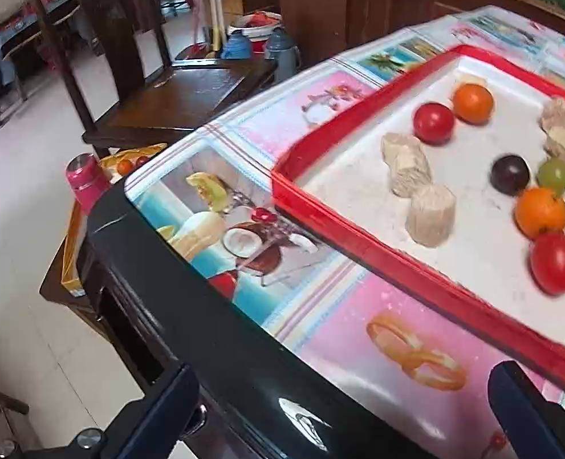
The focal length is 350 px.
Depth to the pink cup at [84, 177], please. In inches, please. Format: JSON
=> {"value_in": 19.5}
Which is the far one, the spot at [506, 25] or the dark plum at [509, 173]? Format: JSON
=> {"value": "spot at [506, 25]"}
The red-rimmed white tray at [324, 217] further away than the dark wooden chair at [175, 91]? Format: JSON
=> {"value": false}
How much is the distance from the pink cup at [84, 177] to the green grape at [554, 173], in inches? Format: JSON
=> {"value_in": 23.3}
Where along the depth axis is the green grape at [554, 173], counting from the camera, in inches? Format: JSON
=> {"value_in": 7.1}
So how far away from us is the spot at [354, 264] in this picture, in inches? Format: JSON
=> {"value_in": 6.9}
